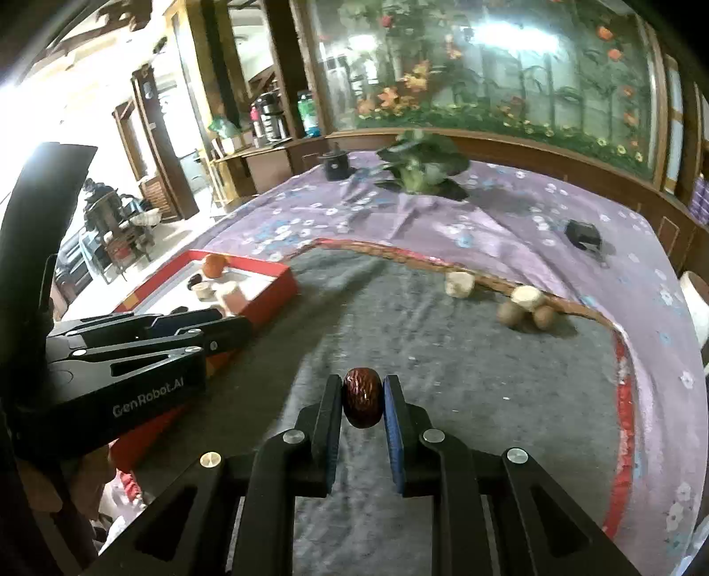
The 3D distance between the grey mat near 465,377 and the wrinkled date near 362,403 comes to eleven centimetres.
The 3D distance between the spot at pixel 164,182 and the spot at pixel 186,357 comes to four hundred twelve centimetres.
The vector from the spot at pixel 516,247 to the spot at pixel 203,130 has a length of two hundred forty-one centimetres.
